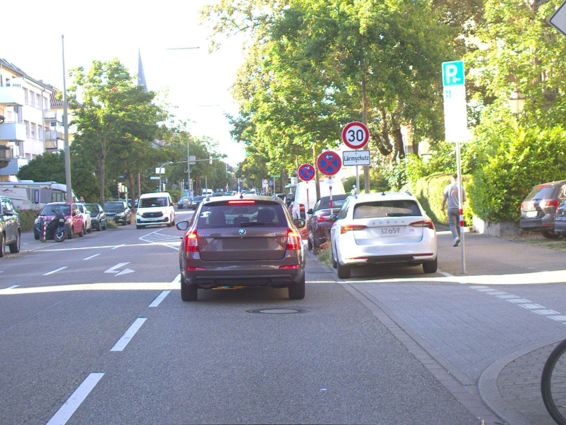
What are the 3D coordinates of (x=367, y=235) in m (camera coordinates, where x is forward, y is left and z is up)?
(20.66, -1.43, -0.39)

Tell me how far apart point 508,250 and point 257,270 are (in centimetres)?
1331

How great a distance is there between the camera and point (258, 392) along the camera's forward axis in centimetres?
927

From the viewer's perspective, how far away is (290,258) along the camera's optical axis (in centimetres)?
1578

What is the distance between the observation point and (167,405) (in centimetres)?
876

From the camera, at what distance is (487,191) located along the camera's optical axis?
110ft

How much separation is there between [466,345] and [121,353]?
3.35m

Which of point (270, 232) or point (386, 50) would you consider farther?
point (386, 50)

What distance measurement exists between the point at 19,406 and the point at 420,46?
17.8m

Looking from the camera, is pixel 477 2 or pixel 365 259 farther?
pixel 477 2

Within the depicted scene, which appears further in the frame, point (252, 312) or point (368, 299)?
point (368, 299)

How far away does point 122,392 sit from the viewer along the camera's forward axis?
9.34m

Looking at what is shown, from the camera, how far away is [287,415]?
839cm

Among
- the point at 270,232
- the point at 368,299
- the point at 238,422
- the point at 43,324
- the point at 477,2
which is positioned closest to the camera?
the point at 238,422

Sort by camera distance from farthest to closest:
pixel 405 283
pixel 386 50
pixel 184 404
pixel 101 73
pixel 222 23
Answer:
pixel 101 73
pixel 222 23
pixel 386 50
pixel 405 283
pixel 184 404

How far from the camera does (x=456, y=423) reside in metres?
8.16

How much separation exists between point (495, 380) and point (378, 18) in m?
15.4

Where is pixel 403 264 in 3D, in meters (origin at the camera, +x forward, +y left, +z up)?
(21.70, -2.15, -0.92)

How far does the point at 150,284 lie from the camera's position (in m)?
20.7

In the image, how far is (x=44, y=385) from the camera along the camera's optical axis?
9671 millimetres

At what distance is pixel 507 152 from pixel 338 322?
64.3 feet

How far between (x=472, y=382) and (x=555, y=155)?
2333 centimetres

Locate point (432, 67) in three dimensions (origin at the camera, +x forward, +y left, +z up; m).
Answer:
(25.23, -3.11, 3.00)
